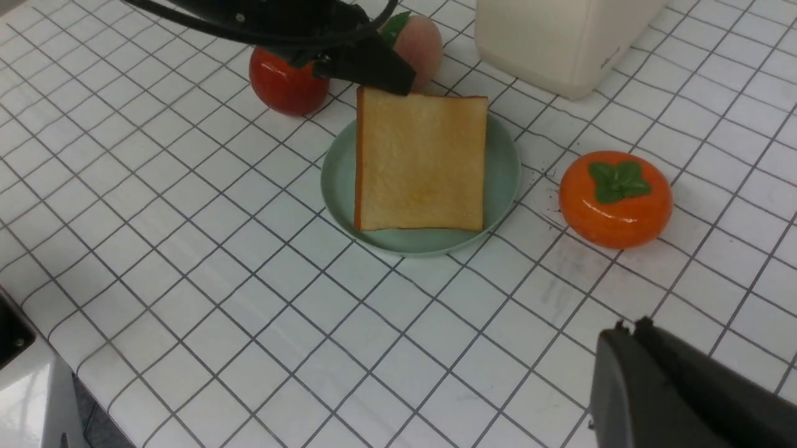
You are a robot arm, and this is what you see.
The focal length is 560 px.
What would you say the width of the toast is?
11 centimetres
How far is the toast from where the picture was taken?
48 centimetres
